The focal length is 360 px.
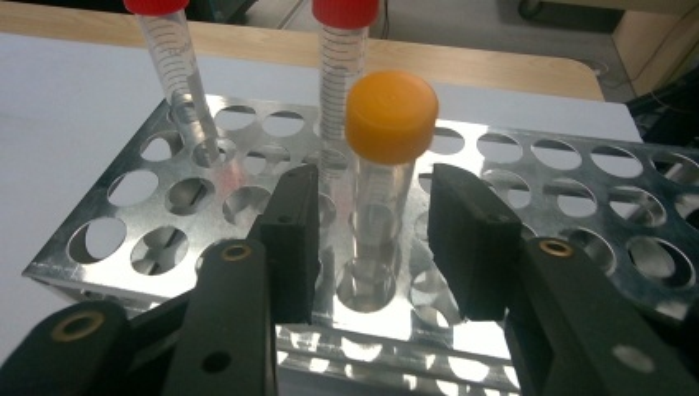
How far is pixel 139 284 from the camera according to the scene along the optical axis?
11.1 centimetres

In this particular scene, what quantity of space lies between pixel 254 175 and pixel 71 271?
6.7 centimetres

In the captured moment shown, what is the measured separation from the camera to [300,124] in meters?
0.166

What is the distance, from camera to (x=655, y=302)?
0.095 meters

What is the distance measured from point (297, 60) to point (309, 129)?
0.242 metres

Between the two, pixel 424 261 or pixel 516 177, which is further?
pixel 516 177

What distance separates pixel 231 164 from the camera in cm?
14.4

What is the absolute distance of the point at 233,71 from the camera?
0.318 metres

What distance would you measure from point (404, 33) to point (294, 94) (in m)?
1.704

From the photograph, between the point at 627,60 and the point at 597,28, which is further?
the point at 597,28

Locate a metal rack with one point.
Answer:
[124,240]

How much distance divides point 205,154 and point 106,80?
23.9 centimetres

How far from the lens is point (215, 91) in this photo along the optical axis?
0.300m

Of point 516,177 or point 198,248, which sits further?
point 516,177

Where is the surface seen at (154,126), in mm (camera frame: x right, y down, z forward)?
(-87, -32, 160)

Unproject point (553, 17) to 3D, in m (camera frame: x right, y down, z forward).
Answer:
(1.101, -0.973, 1.919)

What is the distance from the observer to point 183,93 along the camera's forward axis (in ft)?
0.495

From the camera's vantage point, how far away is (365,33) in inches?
4.65
